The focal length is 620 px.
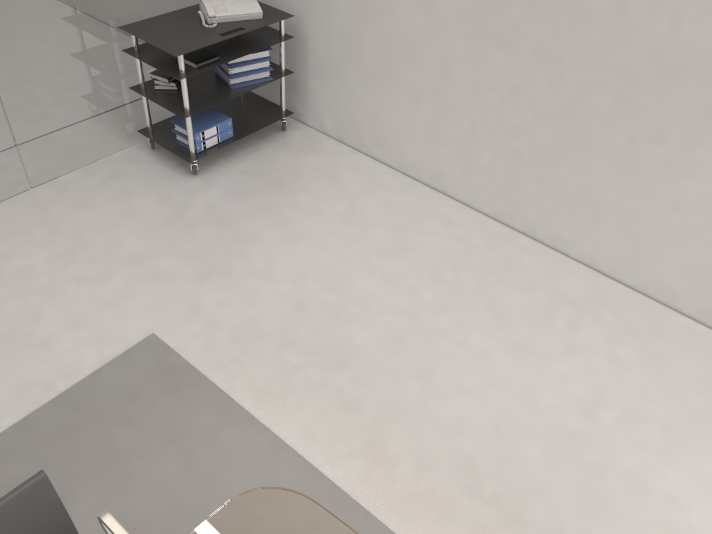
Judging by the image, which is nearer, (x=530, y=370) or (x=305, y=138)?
(x=530, y=370)

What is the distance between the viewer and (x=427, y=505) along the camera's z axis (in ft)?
8.36

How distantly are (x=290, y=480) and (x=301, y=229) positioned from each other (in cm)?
167

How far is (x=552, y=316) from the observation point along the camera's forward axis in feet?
11.2

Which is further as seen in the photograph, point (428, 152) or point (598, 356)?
point (428, 152)

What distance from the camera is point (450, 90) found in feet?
12.4

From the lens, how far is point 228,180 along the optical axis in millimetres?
4157

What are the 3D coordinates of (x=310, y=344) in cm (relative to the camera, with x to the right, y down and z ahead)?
(-23, 40, 314)

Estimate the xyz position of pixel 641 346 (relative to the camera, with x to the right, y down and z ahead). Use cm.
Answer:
(152, 42, 329)

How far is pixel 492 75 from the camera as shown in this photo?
11.6 feet

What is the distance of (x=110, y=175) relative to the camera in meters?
4.11

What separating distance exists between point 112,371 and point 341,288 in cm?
126

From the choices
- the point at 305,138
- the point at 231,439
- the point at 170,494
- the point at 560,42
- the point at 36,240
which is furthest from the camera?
the point at 305,138

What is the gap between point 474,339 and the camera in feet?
10.7

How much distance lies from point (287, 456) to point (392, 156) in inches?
94.5

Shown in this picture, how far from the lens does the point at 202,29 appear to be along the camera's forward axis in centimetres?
386

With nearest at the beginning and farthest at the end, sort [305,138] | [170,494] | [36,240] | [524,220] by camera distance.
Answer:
[170,494] → [36,240] → [524,220] → [305,138]

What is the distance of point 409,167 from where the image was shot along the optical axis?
430cm

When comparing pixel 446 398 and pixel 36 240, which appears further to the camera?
pixel 36 240

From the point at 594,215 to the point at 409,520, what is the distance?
206 cm

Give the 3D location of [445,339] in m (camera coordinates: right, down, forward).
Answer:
(0.47, 0.38, 3.23)

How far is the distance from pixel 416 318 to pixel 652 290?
1.41 meters

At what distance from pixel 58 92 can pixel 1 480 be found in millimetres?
2349
